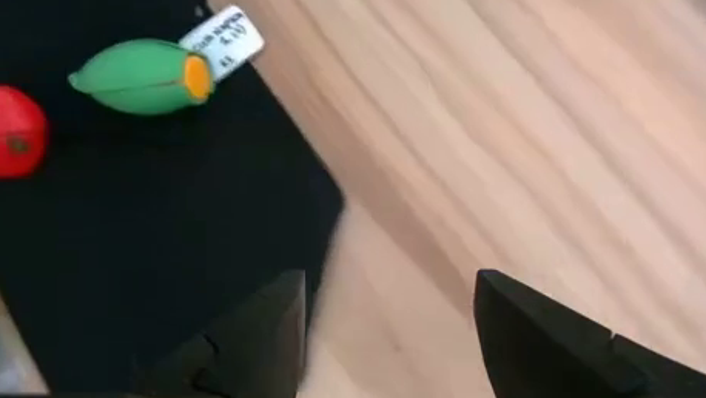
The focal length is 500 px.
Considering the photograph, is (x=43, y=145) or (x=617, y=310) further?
(x=43, y=145)

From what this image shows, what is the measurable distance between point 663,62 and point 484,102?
0.118m

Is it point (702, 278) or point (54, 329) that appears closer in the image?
point (702, 278)

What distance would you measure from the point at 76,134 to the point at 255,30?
5.70 inches

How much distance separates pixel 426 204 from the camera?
0.318 meters

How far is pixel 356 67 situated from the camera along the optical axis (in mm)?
347

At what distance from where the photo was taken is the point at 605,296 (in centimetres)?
29.4

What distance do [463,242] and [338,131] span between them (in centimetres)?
10.9

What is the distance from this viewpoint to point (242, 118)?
34.2cm

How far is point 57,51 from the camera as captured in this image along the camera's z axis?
363mm

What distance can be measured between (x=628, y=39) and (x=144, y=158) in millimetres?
333

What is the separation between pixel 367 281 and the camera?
0.310 m

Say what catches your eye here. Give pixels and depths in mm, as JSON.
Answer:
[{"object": "white tag", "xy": [225, 40], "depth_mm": 350}]

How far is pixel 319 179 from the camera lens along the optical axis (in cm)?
32.4

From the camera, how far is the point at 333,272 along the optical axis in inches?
12.33

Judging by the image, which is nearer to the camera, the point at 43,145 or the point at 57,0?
the point at 43,145

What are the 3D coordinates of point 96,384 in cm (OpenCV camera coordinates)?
(-15.8, 11.5, 30.5)

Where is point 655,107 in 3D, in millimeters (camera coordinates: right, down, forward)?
(192, -58, 319)
